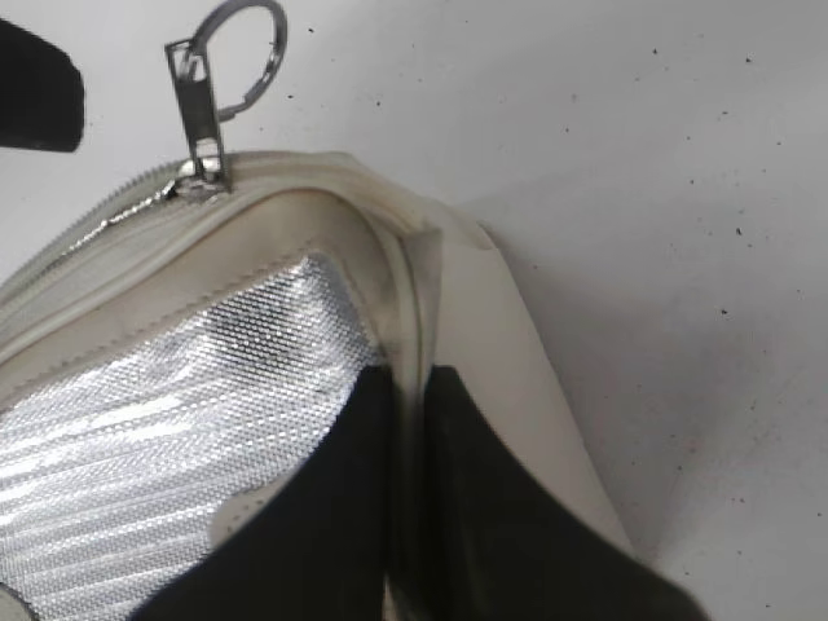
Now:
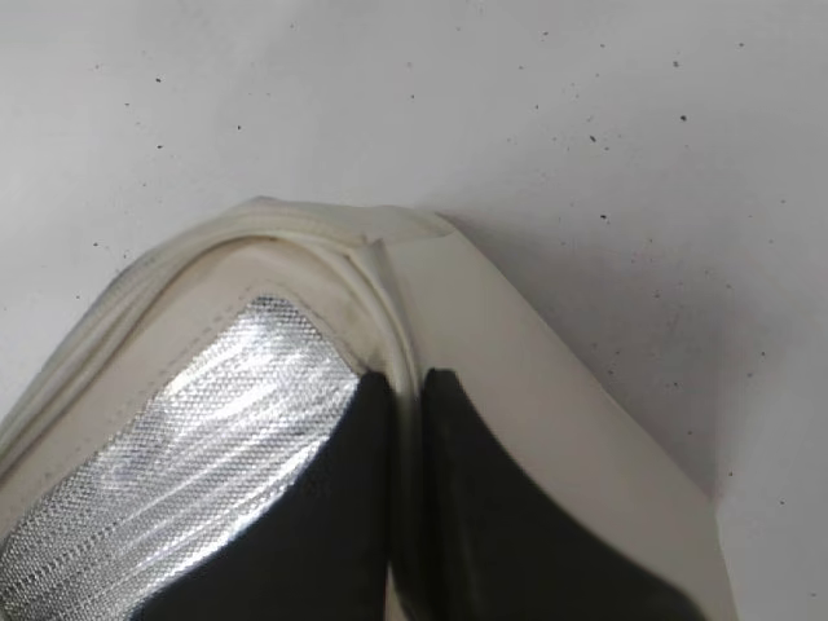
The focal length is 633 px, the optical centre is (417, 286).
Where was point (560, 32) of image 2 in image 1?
[762, 104]
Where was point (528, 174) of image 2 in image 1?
[676, 232]
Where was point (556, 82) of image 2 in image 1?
[740, 151]
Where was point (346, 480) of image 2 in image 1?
on the gripper
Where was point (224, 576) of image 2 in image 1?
on the gripper
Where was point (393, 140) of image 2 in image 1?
[547, 151]
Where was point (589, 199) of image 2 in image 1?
[731, 279]
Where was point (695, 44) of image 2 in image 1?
out of view
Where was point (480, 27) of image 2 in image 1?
[680, 70]
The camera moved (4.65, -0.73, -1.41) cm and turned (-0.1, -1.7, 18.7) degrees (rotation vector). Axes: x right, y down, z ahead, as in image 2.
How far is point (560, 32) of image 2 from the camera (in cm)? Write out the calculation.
Same point in image 1: (762, 104)
Lens distortion: small
Corrected for the turn = (762, 104) rotated by (0.1, 1.7, -18.7) degrees = (708, -6)
Disparity in x = 708 - 560 = 148 px
Pixels from centre = 708 - 417 = 291 px
Depth = (focal length * move right - pixels from centre * move ahead) / disparity = (633 * 4.65 - 291 * (-1.41)) / 148 = (2943.45 - (-410.31)) / 148 = 3353.76 / 148 = 22.7 cm
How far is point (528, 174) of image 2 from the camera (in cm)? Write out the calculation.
Same point in image 1: (676, 232)
Lens distortion: small
Corrected for the turn = (676, 232) rotated by (0.1, 1.7, -18.7) degrees = (666, 146)
Disparity in x = 666 - 528 = 138 px
Pixels from centre = 666 - 417 = 249 px
Depth = (focal length * move right - pixels from centre * move ahead) / disparity = (633 * 4.65 - 249 * (-1.41)) / 138 = (2943.45 - (-351.09)) / 138 = 3294.54 / 138 = 23.9 cm
